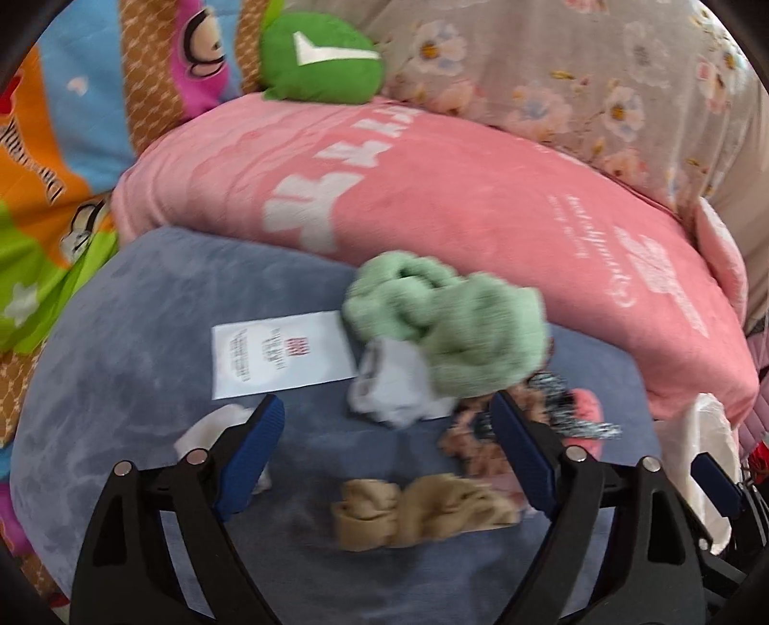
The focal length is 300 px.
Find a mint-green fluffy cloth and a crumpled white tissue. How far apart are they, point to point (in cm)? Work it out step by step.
Mint-green fluffy cloth: at (452, 322), depth ~ 16.2 cm
Crumpled white tissue: at (394, 384), depth ~ 18.1 cm
Offset in the image plane ~ 5.0 cm
Depth offset = 18.1 - 16.2 = 1.9 cm
Distance = sqrt(offset in the image plane**2 + depth offset**2) = sqrt(5.0**2 + 1.9**2) = 5.3 cm
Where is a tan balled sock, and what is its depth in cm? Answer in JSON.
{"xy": [423, 509], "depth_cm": 13.3}
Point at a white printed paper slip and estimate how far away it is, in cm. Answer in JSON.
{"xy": [284, 356], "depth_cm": 22.3}
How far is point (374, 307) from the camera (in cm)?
22.3
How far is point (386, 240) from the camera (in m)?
0.29
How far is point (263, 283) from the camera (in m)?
0.27
